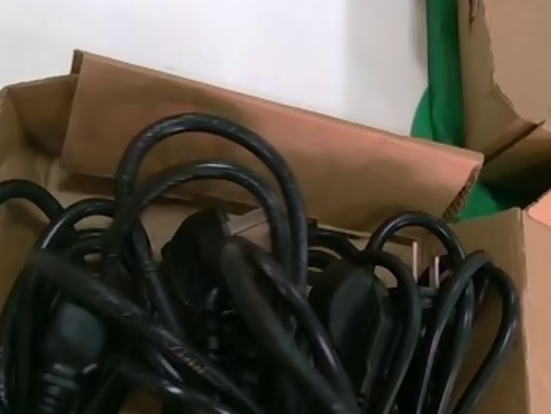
From the camera, how far is pixel <38, 216>, in cm? 23.7
nearer the camera? pixel <430, 86> or pixel <80, 183> pixel <80, 183>
Estimate the distance from the camera to pixel <339, 305>. I need it in cm. 22.3
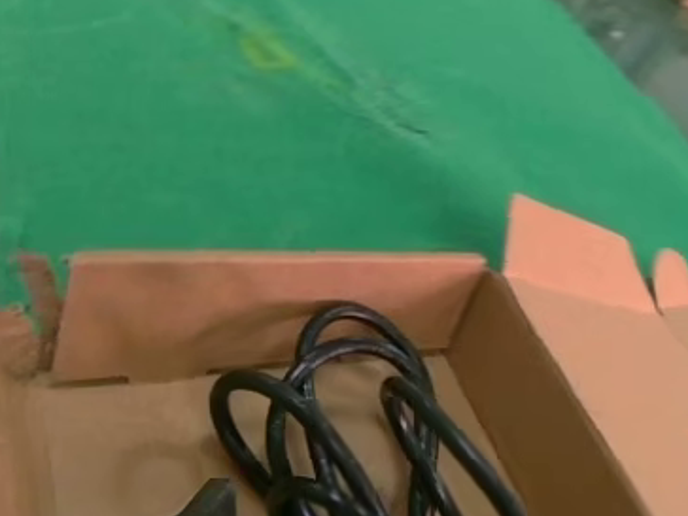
From the camera, how far is pixel <25, 6>, in cm? 42.4
nearer the camera? pixel <212, 312> or pixel <320, 439> pixel <320, 439>
Estimate the distance from the camera to pixel <57, 462>. I need it in cm. 25.4
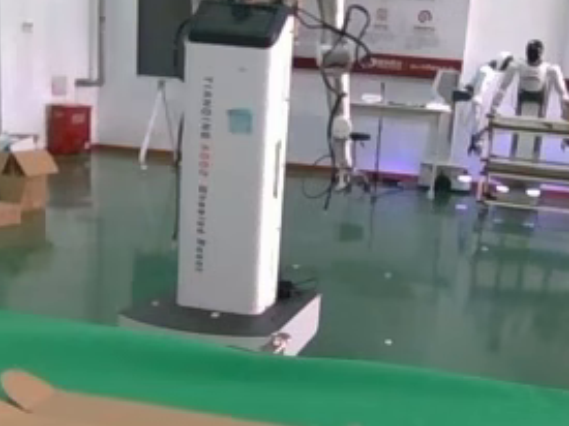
From the camera, how far is pixel <406, 133>, in cm? 632.2
nearer the camera? pixel <259, 61> or pixel <69, 129> pixel <259, 61>
Estimate the distance from the camera to pixel <472, 313>. I need it in cm. 358.8
